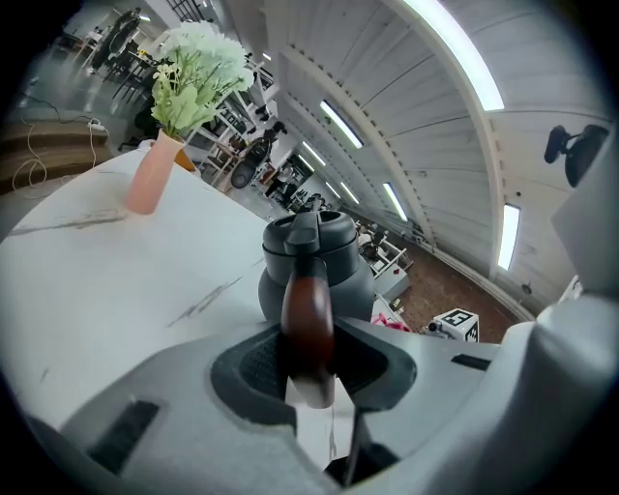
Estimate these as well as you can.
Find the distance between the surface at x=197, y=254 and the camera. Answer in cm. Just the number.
22
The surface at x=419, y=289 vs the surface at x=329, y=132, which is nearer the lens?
surface at x=419, y=289
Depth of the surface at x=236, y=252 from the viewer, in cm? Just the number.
32
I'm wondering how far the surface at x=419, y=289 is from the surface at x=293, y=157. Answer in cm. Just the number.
580
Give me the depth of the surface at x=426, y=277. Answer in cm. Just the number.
322
